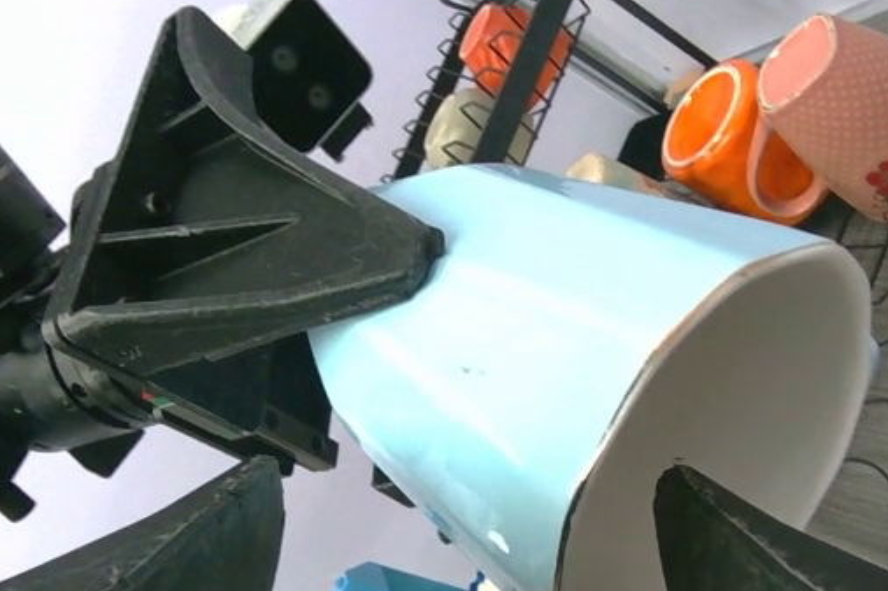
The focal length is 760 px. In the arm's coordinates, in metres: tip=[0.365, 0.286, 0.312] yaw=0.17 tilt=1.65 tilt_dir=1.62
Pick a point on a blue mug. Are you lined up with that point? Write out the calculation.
Blue mug: pixel (629, 335)
Going straight down, the gripper lands at: (467, 481)
Offset right in the picture ~ 0.053 m
Offset up in the picture ~ -0.015 m (measured parallel to the ground, though from here the point appears above the landing spot)
Picture right, in the arm's axes = (cos(yaw), sin(yaw)) = (cos(0.17), sin(0.17)) = (0.986, 0.169)
Picture up, in the arm's axes = (-sin(yaw), cos(yaw)) = (-0.169, 0.986)
Move = offset right * picture right + offset up * picture up = 0.053 * (0.986, 0.169) + (-0.015) * (-0.169, 0.986) = (0.055, -0.006) m
Target = tip + move = (0.365, 0.286) + (0.055, -0.006) = (0.420, 0.280) m
Length of the move = sqrt(0.055**2 + (-0.006)**2) = 0.055 m
Lined up (within 0.02 m)? 0.055 >= 0.02, so no
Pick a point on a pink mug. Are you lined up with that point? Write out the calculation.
Pink mug: pixel (871, 109)
Going straight down, the gripper lands at: (467, 481)
Offset right in the picture ~ 0.081 m
Offset up in the picture ~ 0.275 m
Picture right, in the arm's axes = (cos(yaw), sin(yaw)) = (cos(0.17), sin(0.17)) = (0.986, 0.169)
Picture up, in the arm's axes = (-sin(yaw), cos(yaw)) = (-0.169, 0.986)
Move = offset right * picture right + offset up * picture up = 0.081 * (0.986, 0.169) + 0.275 * (-0.169, 0.986) = (0.033, 0.285) m
Target = tip + move = (0.365, 0.286) + (0.033, 0.285) = (0.398, 0.571) m
Length of the move = sqrt(0.033**2 + 0.285**2) = 0.287 m
Lined up (within 0.02 m)? 0.287 >= 0.02, so no
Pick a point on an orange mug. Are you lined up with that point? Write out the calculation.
Orange mug: pixel (725, 156)
Going straight down, the gripper lands at: (467, 481)
Offset right in the picture ~ 0.010 m
Offset up in the picture ~ 0.335 m
Picture right, in the arm's axes = (cos(yaw), sin(yaw)) = (cos(0.17), sin(0.17)) = (0.986, 0.169)
Picture up, in the arm's axes = (-sin(yaw), cos(yaw)) = (-0.169, 0.986)
Move = offset right * picture right + offset up * picture up = 0.010 * (0.986, 0.169) + 0.335 * (-0.169, 0.986) = (-0.047, 0.332) m
Target = tip + move = (0.365, 0.286) + (-0.047, 0.332) = (0.318, 0.618) m
Length of the move = sqrt((-0.047)**2 + 0.332**2) = 0.335 m
Lined up (within 0.02 m)? 0.335 >= 0.02, so no
